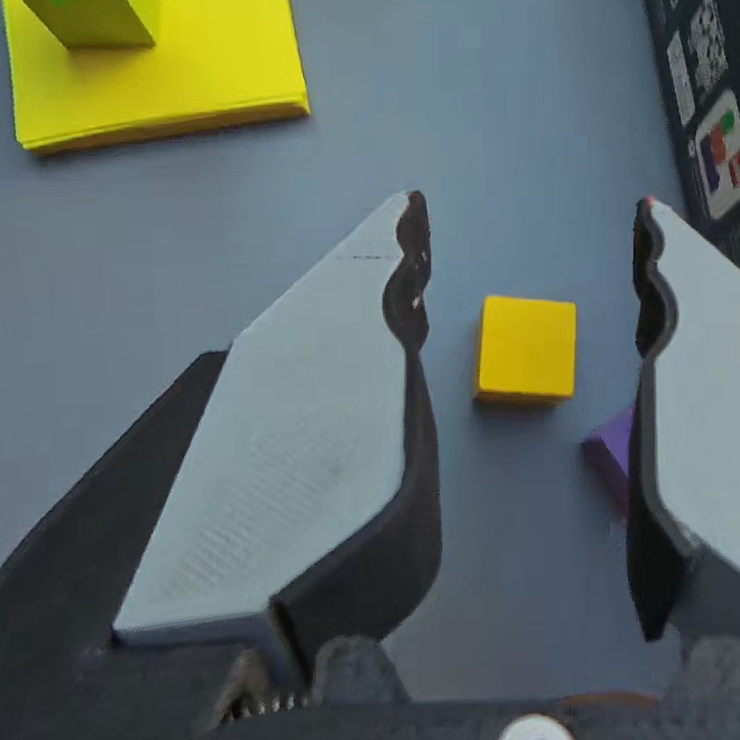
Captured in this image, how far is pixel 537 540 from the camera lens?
198 mm

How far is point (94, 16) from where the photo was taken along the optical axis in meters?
0.202

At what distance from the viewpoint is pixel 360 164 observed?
21.8 centimetres

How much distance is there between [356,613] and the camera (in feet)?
0.246

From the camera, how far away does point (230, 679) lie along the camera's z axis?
66 millimetres

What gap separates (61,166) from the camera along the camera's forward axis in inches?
8.87
